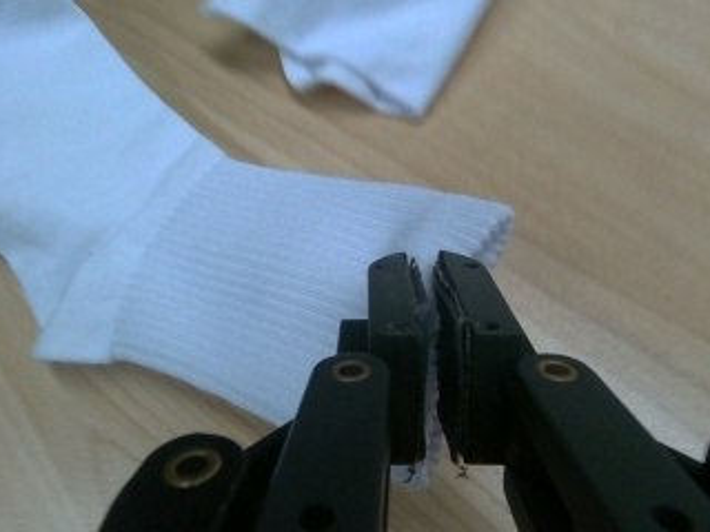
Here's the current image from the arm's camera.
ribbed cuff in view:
True.
